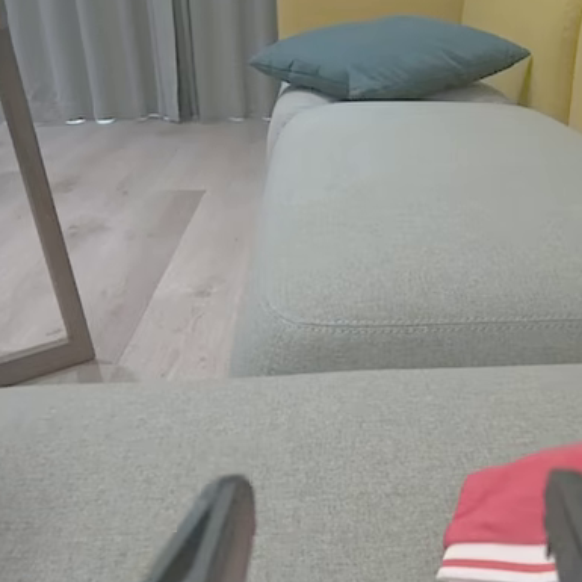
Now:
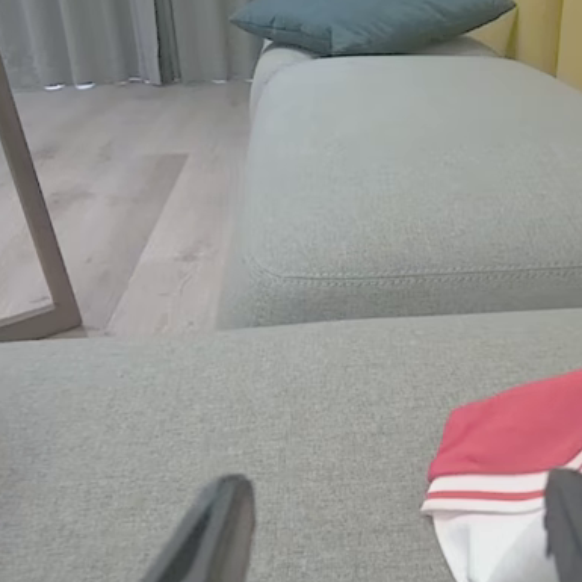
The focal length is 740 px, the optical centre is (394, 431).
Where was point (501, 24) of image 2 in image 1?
[514, 72]
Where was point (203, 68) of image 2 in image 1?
[221, 106]
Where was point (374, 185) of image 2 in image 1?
[389, 233]
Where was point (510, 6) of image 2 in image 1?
[524, 55]
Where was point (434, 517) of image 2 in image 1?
out of view
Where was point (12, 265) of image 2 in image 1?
[28, 297]
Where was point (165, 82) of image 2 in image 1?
[184, 119]
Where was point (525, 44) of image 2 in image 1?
[538, 92]
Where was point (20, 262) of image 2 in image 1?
[35, 294]
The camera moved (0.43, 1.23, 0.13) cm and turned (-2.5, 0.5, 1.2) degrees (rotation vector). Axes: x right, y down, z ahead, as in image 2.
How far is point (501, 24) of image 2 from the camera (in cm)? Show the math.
Same point in image 1: (514, 72)
Lens distortion: small
Corrected for the turn = (514, 72) rotated by (2.5, -0.5, -1.2) degrees = (502, 29)
Disparity in y = 29 - 24 = 5 px, too small to triangulate
Depth by eye ≈ 176.9 cm
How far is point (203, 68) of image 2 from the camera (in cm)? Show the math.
Same point in image 1: (221, 106)
Lens distortion: small
Corrected for the turn = (221, 106) rotated by (2.5, -0.5, -1.2) degrees = (203, 70)
Disparity in y = 70 - 68 = 2 px, too small to triangulate
Depth by eye ≈ 342.5 cm
